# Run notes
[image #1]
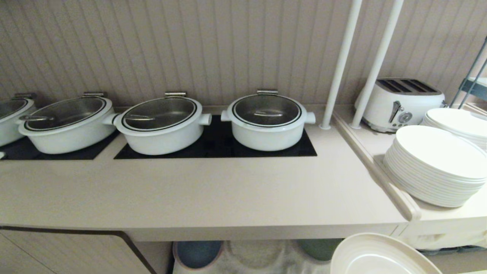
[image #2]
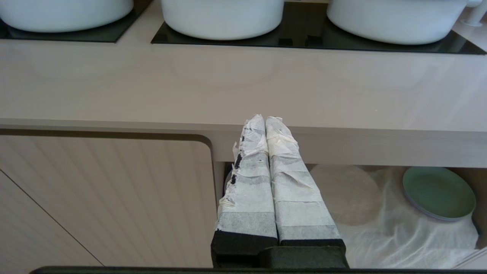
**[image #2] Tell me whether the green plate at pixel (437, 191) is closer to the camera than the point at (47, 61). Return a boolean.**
false

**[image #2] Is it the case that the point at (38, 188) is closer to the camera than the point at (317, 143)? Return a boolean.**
false

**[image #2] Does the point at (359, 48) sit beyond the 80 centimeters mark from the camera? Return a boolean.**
false

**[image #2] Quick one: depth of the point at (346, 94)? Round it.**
45 centimeters

